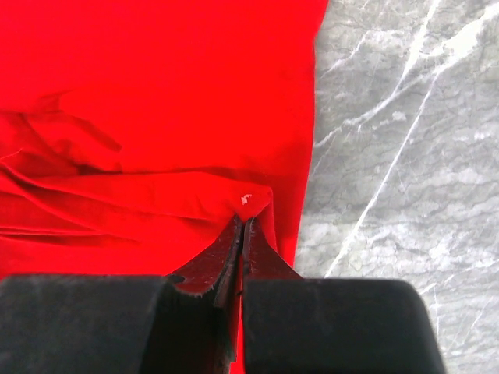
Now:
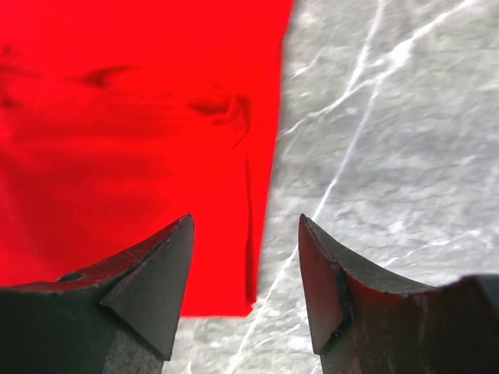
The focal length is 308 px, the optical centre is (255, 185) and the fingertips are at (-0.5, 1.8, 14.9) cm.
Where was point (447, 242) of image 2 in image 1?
[493, 263]
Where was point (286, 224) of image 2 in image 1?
[312, 256]
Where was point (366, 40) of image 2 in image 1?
[424, 20]
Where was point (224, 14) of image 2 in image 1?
out of view
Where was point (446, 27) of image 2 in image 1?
out of view
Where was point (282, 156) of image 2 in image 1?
[310, 175]
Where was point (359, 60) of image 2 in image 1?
[413, 48]
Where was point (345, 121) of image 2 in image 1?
[390, 130]
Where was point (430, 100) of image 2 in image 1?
[493, 99]
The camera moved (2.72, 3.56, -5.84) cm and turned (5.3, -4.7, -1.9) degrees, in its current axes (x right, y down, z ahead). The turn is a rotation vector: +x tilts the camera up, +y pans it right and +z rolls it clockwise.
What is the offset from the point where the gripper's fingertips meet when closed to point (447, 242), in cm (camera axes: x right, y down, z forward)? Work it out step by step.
Match in image 1: (493, 263)
Lens distortion: small
Corrected for the turn = (493, 263) rotated by (-5.3, 4.7, 1.9) degrees = (541, 310)
Shift in x = 541 - 447 = 94 px
Pixels from centre = 541 - 255 = 286 px
Depth = (focal length × move right - pixels from centre × move ahead) / shift = (308 × 2.72 - 286 × (-5.84)) / 94 = (837.76 - (-1670.24)) / 94 = 2508 / 94 = 26.7 cm
Right of the camera ≈ 16.9 cm
Down from the camera ≈ 5.0 cm
From the fingertips = (right, down, depth) - fingertips = (16.9, 5.0, 26.7) - (-0.5, 1.8, 14.9) = (17.4, 3.2, 11.8) cm
Is that point where the fingertips would close? no
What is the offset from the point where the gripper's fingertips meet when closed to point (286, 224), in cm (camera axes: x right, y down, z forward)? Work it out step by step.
Match in image 1: (312, 256)
Lens distortion: small
Corrected for the turn = (312, 256) rotated by (-5.3, 4.7, 1.9) degrees = (338, 291)
Shift in y = 291 - 224 = 67 px
Pixels from centre = 291 - 185 = 106 px
Depth = (focal length × move down - pixels from centre × move ahead) / shift = (308 × 3.56 - 106 × (-5.84)) / 67 = (1096.48 - (-619.04)) / 67 = 1715.52 / 67 = 25.6 cm
Right of the camera = (x - centre x) × depth / focal length = (286 - 255) × 25.6 / 308 = 2.6 cm
Down from the camera = (y - centre y) × depth / focal length = (224 - 185) × 25.6 / 308 = 3.2 cm
From the fingertips = (right, down, depth) - fingertips = (2.6, 3.2, 25.6) - (-0.5, 1.8, 14.9) = (3.1, 1.4, 10.7) cm
Is that point where the fingertips would close? no
